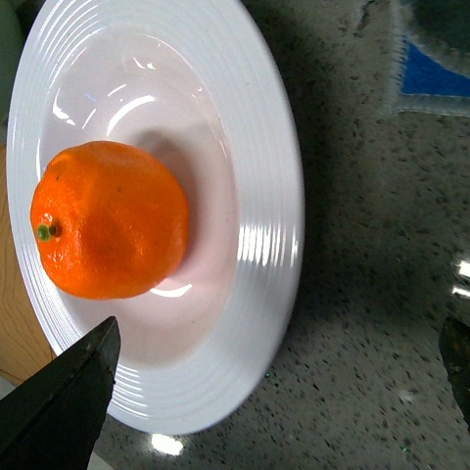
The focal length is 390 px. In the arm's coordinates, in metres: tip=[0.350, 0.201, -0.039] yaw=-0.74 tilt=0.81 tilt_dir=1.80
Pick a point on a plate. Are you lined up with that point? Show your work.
Plate: pixel (174, 78)
Where the gripper would land if lowered vertically: (362, 289)
Gap right in the picture ~ -0.082 m
Gap up in the picture ~ 0.085 m
Picture right, in the arm's axes = (cos(yaw), sin(yaw)) = (cos(-0.74), sin(-0.74)) = (0.738, -0.674)
Picture up, in the arm's axes = (-sin(yaw), cos(yaw)) = (0.674, 0.738)
Move = gap right * picture right + gap up * picture up = -0.082 * (0.738, -0.674) + 0.085 * (0.674, 0.738) = (-0.003, 0.118) m
New position = tip + move = (0.350, 0.201) + (-0.003, 0.118) = (0.347, 0.319) m
Distance to move = sqrt((-0.003)**2 + 0.118**2) = 0.118 m
Lined up (within 0.02 m)? 0.118 >= 0.02, so no
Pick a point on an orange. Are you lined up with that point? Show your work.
Orange: pixel (109, 210)
Where the gripper would land if lowered vertically: (362, 289)
Gap right in the picture ~ -0.079 m
Gap up in the picture ~ 0.028 m
Picture right, in the arm's axes = (cos(yaw), sin(yaw)) = (cos(-0.74), sin(-0.74)) = (0.738, -0.674)
Picture up, in the arm's axes = (-sin(yaw), cos(yaw)) = (0.674, 0.738)
Move = gap right * picture right + gap up * picture up = -0.079 * (0.738, -0.674) + 0.028 * (0.674, 0.738) = (-0.039, 0.074) m
New position = tip + move = (0.350, 0.201) + (-0.039, 0.074) = (0.311, 0.275) m
Distance to move = sqrt((-0.039)**2 + 0.074**2) = 0.084 m
Lined up (within 0.02 m)? 0.084 >= 0.02, so no
